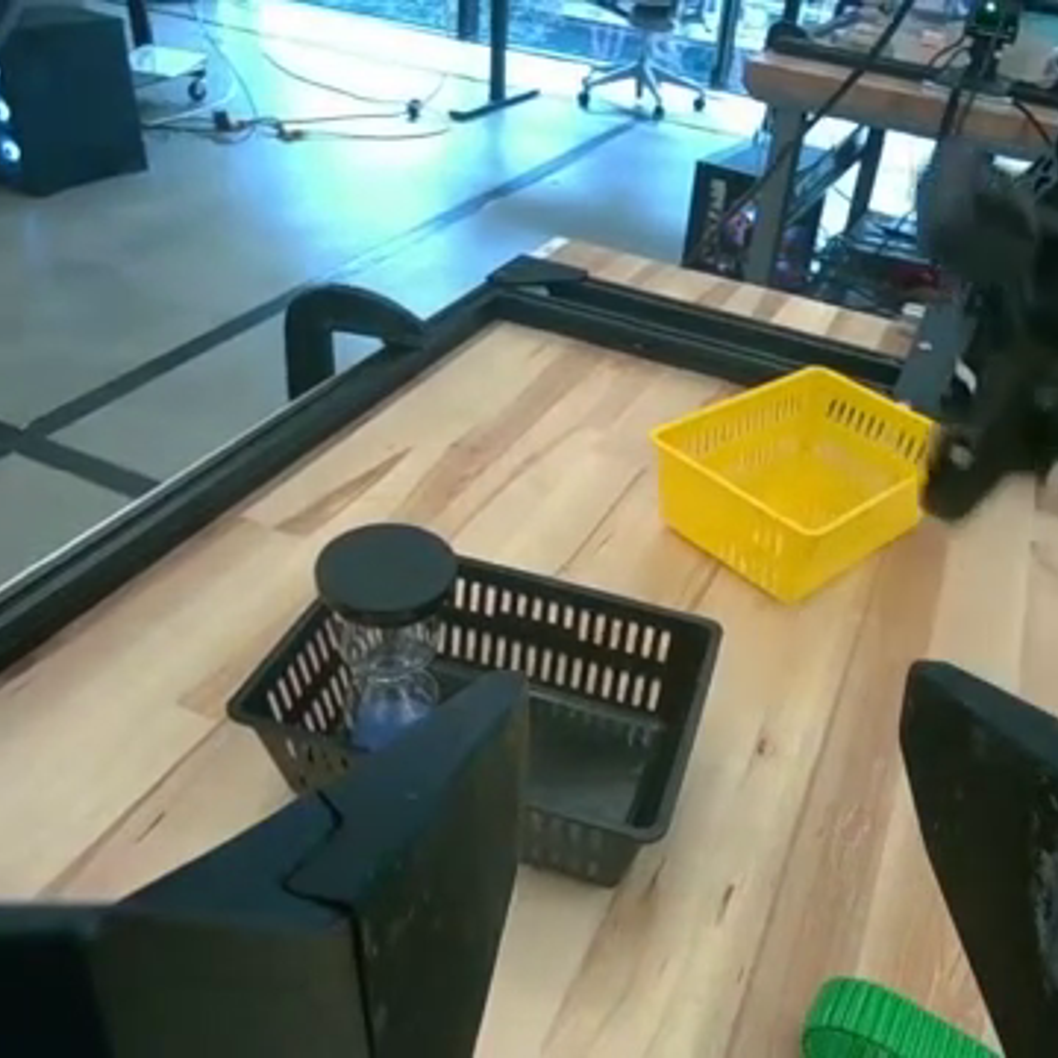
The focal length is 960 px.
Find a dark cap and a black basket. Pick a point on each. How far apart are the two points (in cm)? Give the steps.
Dark cap: pixel (389, 562), depth ≈ 31.7 cm
Black basket: pixel (612, 656), depth ≈ 39.8 cm
Offset in the image plane ≈ 8.3 cm
Depth offset = 39.8 - 31.7 = 8.1 cm
Straight-line distance = sqrt(offset in the image plane^2 + depth offset^2) = sqrt(8.3^2 + 8.1^2) = 11.6 cm
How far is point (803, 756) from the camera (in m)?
0.405
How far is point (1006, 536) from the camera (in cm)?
55.8
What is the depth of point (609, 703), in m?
0.407
